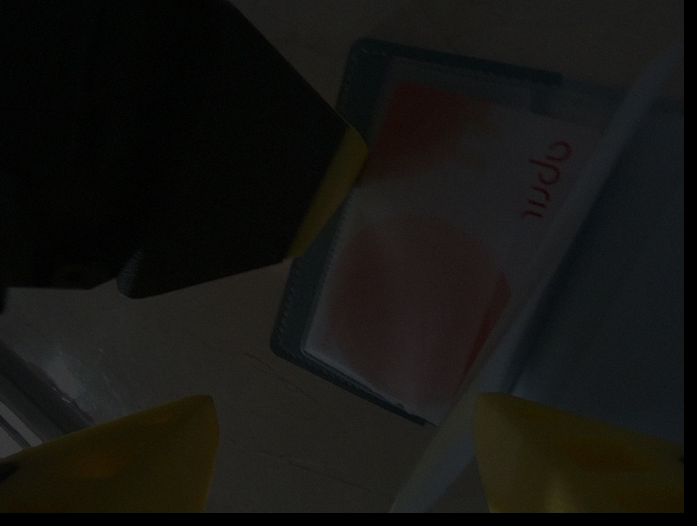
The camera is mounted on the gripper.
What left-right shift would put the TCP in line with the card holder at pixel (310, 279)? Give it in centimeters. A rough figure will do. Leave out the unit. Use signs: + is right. -1
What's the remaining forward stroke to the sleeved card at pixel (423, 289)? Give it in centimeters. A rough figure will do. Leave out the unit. 4
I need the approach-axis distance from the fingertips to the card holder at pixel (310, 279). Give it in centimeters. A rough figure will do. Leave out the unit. 6
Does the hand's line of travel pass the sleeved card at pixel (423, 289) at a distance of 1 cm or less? No.
